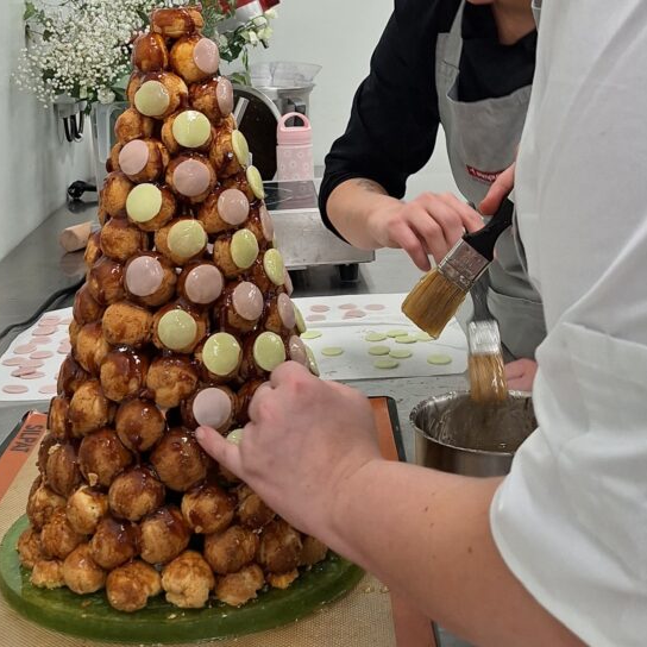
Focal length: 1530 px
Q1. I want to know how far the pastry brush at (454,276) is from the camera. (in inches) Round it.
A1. 55 inches

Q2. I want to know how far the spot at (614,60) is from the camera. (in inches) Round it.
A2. 36 inches

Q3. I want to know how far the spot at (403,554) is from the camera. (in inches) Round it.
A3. 40 inches

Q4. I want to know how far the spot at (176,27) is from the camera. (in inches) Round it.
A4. 48 inches

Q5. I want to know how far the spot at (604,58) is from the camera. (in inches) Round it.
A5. 36 inches

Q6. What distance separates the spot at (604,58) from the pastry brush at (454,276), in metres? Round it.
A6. 0.50 metres

